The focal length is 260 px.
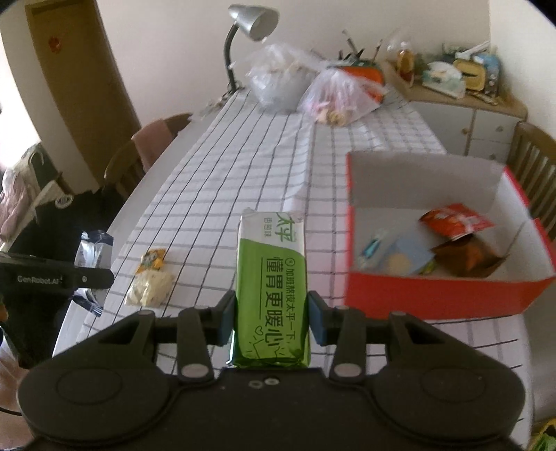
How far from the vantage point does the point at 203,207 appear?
1.612 ft

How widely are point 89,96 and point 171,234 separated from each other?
232.7 centimetres

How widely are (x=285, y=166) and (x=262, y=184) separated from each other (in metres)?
0.072

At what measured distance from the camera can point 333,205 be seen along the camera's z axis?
0.432 m

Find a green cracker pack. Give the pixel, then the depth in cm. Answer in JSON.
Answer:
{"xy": [272, 288], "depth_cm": 12.3}

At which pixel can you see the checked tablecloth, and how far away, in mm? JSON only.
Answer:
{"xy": [222, 180], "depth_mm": 540}

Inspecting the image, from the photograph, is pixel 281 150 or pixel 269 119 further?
pixel 269 119

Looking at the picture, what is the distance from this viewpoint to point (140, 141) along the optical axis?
0.828m

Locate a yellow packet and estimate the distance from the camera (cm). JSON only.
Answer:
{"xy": [152, 258], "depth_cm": 39.0}

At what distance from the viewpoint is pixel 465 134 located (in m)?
0.724

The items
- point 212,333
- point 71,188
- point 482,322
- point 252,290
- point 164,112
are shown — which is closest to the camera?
point 212,333

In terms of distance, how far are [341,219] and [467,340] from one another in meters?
0.267

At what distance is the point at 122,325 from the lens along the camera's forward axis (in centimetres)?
7.3

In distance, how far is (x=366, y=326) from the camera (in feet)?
0.259

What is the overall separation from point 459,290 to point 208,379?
0.803 feet

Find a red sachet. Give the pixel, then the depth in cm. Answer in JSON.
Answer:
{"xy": [455, 220], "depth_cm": 28.9}

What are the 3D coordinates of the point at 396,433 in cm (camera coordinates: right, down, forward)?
(2.4, 3.8, 3.5)

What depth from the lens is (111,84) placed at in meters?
1.930

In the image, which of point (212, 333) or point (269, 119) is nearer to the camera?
point (212, 333)

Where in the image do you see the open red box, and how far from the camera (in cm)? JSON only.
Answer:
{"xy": [448, 301], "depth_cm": 22.2}

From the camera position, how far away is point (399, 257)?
307 millimetres

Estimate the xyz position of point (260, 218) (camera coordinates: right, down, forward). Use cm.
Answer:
(-0.7, -1.0, 14.3)

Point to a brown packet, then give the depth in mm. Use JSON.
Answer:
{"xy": [468, 256], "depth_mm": 246}
